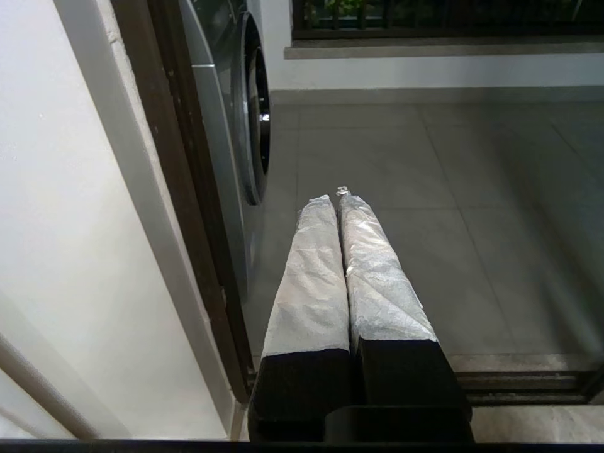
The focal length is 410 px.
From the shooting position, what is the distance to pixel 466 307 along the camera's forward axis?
1.22 m

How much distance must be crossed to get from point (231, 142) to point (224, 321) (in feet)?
1.34

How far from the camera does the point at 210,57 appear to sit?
2.618 ft

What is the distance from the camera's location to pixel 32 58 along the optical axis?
331 mm

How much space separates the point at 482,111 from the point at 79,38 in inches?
81.90

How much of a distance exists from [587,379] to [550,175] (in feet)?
3.12

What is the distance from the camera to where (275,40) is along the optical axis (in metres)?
2.24

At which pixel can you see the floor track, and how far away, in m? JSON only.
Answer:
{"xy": [525, 384], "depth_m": 0.998}

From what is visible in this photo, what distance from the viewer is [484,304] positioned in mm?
1226

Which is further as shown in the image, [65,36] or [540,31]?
[540,31]

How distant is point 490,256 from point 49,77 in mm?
1350

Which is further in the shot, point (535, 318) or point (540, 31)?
point (540, 31)

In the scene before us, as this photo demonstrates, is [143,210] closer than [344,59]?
Yes

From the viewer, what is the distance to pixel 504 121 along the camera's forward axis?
2.00 m

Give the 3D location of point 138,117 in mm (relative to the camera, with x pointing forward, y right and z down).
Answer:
(499, -200, -133)

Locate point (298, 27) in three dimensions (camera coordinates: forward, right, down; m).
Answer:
(2.272, -0.020, -1.099)

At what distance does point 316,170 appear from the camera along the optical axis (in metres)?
1.80

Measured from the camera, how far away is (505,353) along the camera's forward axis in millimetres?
1110
